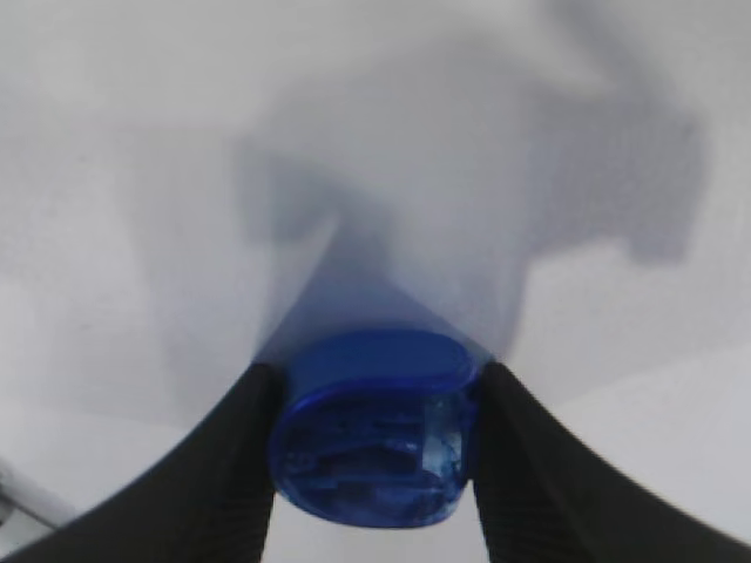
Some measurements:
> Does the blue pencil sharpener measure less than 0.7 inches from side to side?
no
